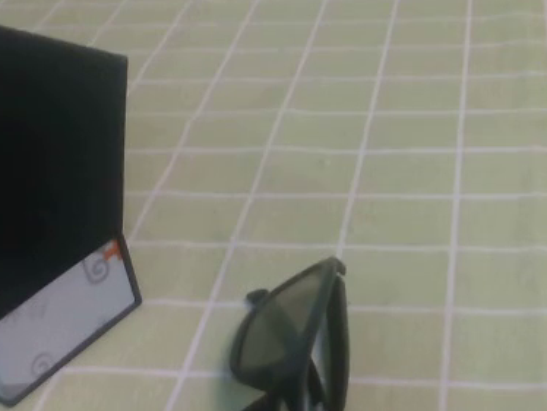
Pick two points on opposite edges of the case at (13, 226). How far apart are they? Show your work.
True size ≈ 14.3 cm
Endpoints: (13, 29), (13, 404)
Apparent size = 404 - 29 = 375 px
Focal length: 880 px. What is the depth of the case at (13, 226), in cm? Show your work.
Distance = focal length · true size / apparent size = 880 · 14.3 / 375 = 33.6 cm
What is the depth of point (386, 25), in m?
0.593
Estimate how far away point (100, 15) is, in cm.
64.3
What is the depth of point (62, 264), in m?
0.342
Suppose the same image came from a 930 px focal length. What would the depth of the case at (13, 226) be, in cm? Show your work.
Distance = focal length · true size / apparent size = 930 · 14.3 / 375 = 35.5 cm
